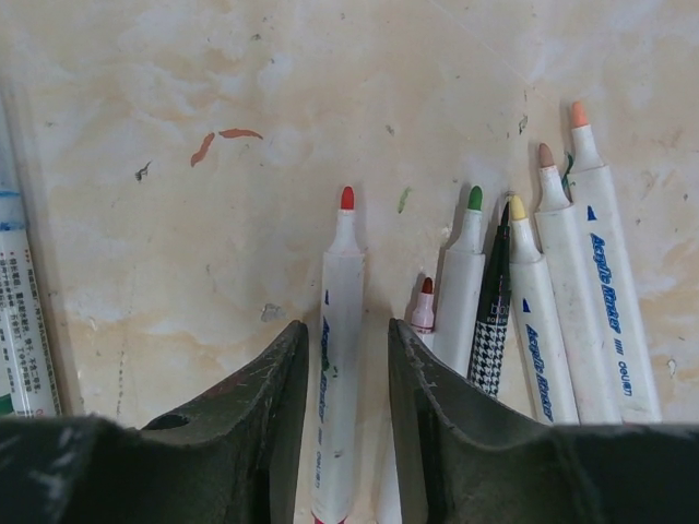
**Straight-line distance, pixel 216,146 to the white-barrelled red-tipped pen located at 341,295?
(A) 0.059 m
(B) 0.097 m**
(A)

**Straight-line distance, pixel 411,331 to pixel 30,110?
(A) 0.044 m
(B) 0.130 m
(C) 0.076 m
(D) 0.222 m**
(B)

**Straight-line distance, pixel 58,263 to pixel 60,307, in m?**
0.014 m

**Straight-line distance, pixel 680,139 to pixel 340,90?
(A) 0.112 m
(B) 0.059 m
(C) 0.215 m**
(A)

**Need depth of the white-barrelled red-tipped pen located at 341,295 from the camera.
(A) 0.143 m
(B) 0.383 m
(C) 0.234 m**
(A)

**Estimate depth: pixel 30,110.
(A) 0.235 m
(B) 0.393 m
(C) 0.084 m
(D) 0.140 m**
(D)

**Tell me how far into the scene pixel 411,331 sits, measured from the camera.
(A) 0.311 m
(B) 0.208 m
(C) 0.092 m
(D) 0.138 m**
(D)

